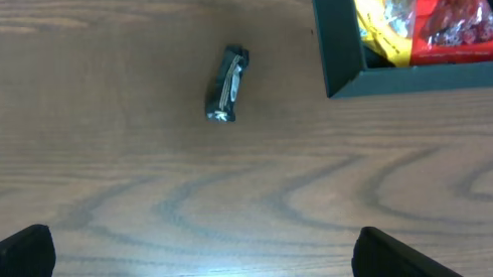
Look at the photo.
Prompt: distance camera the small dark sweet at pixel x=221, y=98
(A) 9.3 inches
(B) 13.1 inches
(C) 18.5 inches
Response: B

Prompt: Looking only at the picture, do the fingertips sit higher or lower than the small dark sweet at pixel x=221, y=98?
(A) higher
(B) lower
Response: B

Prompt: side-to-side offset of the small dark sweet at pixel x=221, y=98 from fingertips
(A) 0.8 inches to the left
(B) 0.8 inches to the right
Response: B

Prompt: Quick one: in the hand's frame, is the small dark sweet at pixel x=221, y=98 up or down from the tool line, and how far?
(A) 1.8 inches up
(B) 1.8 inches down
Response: B

